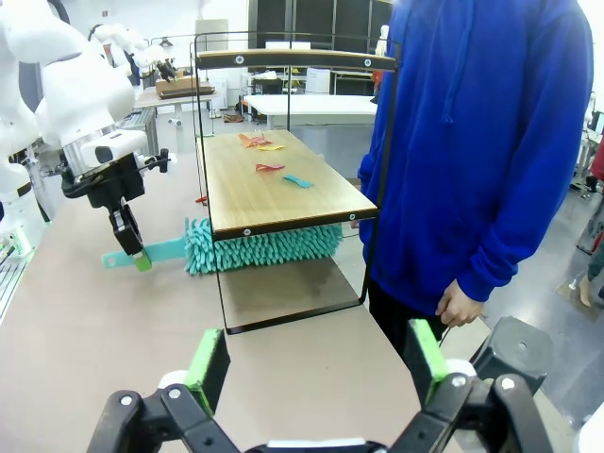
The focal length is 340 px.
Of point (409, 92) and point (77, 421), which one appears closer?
point (77, 421)

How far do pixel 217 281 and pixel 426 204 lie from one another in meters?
0.35

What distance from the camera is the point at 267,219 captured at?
38.0cm

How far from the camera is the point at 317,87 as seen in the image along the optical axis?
523.9 cm

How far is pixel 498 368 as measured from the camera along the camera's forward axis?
886 millimetres

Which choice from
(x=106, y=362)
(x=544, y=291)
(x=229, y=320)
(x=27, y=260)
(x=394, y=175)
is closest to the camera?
(x=106, y=362)

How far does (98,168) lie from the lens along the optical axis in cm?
39.9

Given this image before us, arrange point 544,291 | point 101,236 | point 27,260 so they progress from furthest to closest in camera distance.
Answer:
point 544,291
point 27,260
point 101,236

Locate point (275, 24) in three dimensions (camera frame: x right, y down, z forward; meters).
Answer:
(-0.602, -4.585, 6.385)

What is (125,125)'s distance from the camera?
206.1 cm

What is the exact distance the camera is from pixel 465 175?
441mm

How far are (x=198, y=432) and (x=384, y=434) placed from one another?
1.031ft

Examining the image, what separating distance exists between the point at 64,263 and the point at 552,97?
83.1cm

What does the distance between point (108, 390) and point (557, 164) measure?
627 millimetres

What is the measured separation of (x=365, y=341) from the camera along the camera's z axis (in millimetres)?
438

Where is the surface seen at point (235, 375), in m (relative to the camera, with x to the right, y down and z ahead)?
(-0.082, 0.170, 0.383)

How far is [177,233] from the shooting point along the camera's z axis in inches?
25.56

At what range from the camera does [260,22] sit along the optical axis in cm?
620.1

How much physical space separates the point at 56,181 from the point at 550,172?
2.77 m

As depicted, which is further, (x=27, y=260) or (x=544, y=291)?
(x=544, y=291)

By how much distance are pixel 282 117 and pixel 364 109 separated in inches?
20.32

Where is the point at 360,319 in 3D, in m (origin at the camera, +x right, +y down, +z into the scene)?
(0.082, 0.121, 0.471)

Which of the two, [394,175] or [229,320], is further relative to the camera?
[394,175]
